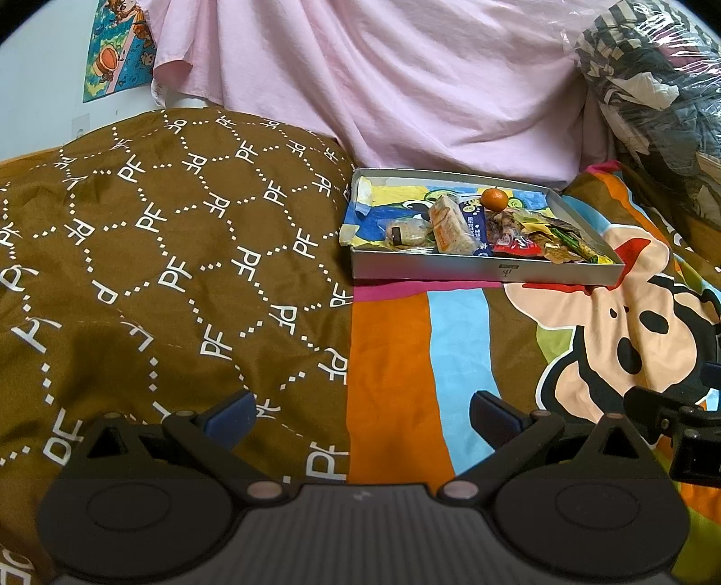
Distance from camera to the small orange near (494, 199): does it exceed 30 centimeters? yep
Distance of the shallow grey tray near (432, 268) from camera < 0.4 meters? yep
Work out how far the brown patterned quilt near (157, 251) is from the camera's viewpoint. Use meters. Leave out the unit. 0.246
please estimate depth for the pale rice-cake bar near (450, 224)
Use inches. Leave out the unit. 13.5
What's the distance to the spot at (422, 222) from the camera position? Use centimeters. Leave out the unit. 38.1
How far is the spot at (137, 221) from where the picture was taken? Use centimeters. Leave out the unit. 24.5
